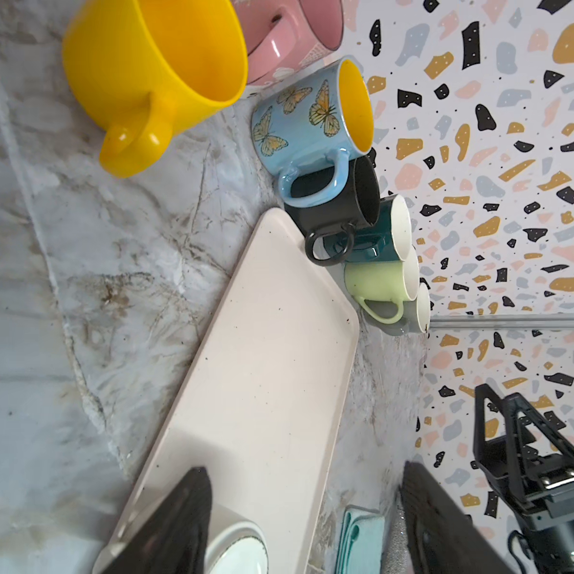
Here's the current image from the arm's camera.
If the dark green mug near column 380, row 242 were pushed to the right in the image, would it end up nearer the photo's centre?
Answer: No
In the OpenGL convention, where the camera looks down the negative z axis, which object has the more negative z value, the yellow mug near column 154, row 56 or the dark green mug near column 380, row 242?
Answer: The dark green mug
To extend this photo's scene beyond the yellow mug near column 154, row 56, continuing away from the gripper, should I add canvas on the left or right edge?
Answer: Left
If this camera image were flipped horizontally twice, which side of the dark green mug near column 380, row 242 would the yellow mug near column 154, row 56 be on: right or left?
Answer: Left
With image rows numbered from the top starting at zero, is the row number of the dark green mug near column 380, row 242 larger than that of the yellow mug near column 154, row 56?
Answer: Yes
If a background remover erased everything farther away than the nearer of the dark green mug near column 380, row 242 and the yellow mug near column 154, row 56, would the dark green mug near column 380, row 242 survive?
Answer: No
